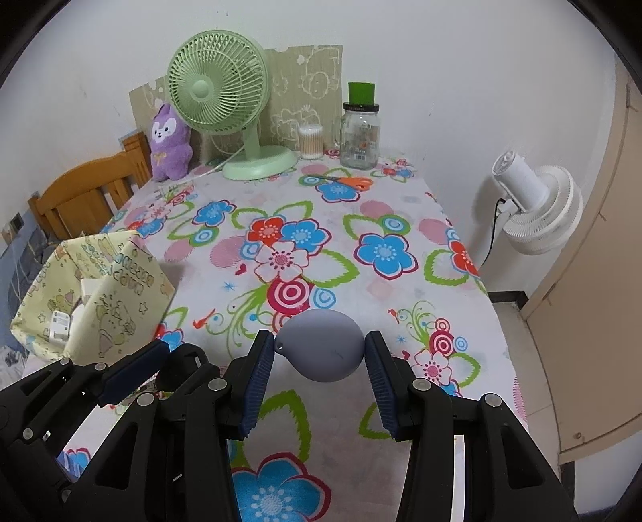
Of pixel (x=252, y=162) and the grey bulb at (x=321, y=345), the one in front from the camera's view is the grey bulb at (x=321, y=345).
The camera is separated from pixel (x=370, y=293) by 26.1 cm.
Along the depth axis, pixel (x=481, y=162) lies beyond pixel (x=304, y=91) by 8.9 cm.
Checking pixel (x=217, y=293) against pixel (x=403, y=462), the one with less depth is pixel (x=403, y=462).
